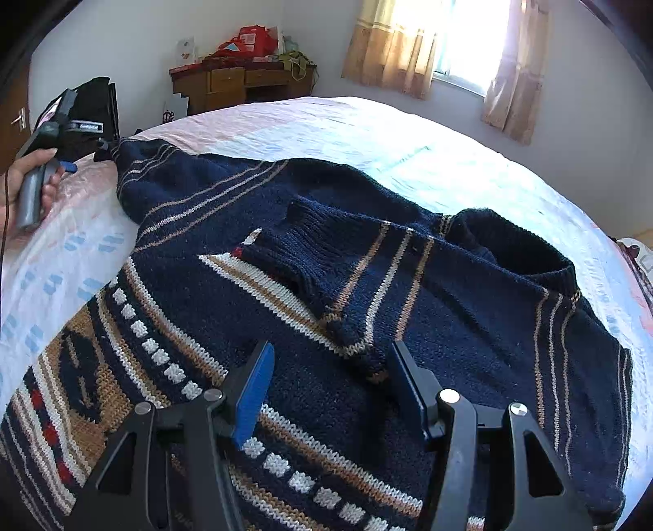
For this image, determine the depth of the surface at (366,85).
158.4cm
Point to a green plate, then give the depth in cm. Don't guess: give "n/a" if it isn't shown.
n/a
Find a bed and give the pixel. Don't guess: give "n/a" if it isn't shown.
(367,123)
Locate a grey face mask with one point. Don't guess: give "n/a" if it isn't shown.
n/a
